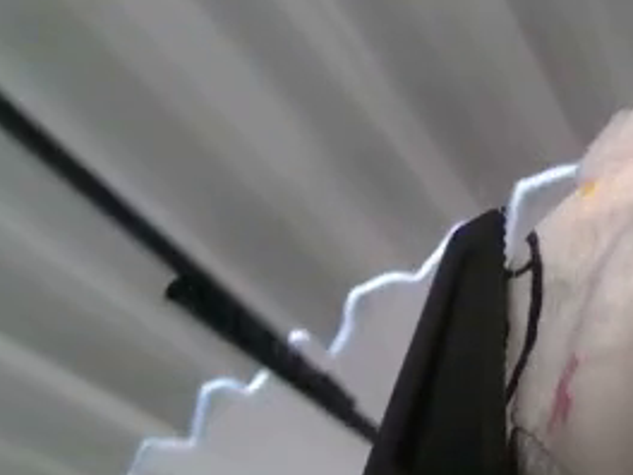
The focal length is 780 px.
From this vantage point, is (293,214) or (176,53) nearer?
(176,53)

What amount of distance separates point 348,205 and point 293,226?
109 mm

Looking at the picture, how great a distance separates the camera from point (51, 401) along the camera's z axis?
155.1 centimetres

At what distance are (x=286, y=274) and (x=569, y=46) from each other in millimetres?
672

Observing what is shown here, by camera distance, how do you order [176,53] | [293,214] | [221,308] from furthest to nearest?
1. [293,214]
2. [176,53]
3. [221,308]

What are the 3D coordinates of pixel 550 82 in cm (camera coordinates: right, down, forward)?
(41.8, -27.8, 135.5)

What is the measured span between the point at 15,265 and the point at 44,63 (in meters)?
0.362

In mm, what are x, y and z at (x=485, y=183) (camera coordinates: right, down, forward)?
(328, -104, 1484)

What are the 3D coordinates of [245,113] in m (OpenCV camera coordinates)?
(-0.106, -0.198, 1.310)

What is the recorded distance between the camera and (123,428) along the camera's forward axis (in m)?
1.645

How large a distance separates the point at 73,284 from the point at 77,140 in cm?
28.8

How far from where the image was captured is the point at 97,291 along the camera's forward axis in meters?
1.456

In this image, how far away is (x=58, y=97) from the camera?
121.8 cm

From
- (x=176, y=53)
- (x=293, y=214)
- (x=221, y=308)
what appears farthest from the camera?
(x=293, y=214)

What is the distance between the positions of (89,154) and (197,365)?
0.535 m

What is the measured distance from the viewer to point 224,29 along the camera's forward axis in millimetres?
1214

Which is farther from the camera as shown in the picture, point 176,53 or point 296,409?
point 296,409

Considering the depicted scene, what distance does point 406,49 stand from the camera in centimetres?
128.0

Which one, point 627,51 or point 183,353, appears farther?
point 183,353

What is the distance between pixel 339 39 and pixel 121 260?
53.5cm

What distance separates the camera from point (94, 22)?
1.172 meters

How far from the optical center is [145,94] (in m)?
1.255

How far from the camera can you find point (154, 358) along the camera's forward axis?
5.206 ft
